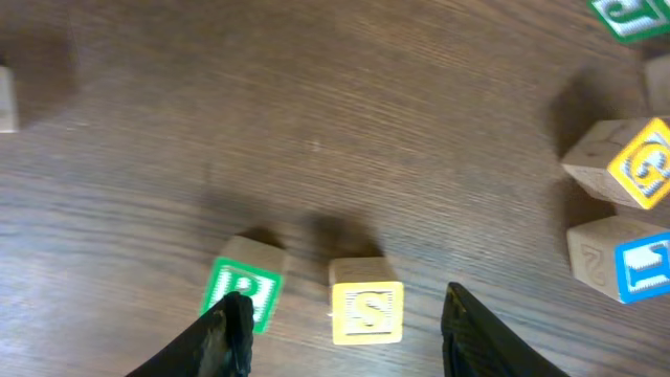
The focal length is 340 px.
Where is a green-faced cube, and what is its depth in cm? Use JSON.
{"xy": [247, 268], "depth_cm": 14.8}
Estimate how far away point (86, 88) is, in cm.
16.0
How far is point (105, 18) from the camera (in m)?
0.16
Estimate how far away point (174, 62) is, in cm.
16.1
